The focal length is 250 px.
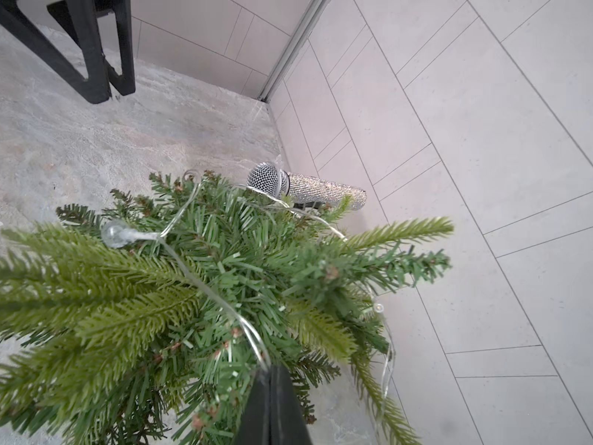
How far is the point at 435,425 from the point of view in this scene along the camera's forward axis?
0.477 meters

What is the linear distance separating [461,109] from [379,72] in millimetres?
191

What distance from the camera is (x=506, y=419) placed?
408 millimetres

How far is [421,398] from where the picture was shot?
1.620ft

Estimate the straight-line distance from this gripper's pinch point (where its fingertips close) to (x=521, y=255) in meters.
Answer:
0.451

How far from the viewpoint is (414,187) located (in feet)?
1.655

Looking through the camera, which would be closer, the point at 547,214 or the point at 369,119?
the point at 547,214

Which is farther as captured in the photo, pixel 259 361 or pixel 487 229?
pixel 487 229

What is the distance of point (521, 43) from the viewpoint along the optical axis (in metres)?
0.401

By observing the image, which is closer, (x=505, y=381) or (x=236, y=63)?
(x=505, y=381)

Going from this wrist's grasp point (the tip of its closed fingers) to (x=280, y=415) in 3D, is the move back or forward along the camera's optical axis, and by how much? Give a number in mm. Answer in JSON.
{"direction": "back", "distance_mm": 25}

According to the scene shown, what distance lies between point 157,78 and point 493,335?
0.852 meters

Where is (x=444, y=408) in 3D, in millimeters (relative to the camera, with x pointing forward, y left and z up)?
(466, -268, -315)

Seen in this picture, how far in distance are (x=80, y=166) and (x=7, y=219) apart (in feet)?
0.434

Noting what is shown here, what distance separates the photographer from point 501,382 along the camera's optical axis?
41.2cm

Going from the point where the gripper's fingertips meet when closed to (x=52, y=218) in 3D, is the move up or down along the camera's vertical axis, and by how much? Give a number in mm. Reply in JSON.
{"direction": "up", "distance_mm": 61}

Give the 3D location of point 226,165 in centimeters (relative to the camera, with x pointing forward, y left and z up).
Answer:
(62.3, 18.2, 13.2)

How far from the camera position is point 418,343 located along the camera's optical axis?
1.629 ft

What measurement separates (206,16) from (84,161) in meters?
0.462

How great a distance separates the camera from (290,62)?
774mm

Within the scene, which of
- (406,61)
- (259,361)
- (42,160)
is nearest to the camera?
(259,361)

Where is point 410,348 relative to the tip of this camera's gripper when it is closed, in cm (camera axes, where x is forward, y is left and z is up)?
(41.6, -23.2, -17.8)

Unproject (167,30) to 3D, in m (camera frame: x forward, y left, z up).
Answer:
(0.626, 0.331, 0.454)

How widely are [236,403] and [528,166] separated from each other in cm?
48.1

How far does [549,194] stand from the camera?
1.233ft

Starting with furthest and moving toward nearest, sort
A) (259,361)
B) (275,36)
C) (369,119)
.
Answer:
(275,36), (369,119), (259,361)

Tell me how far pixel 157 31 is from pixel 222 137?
0.936 ft
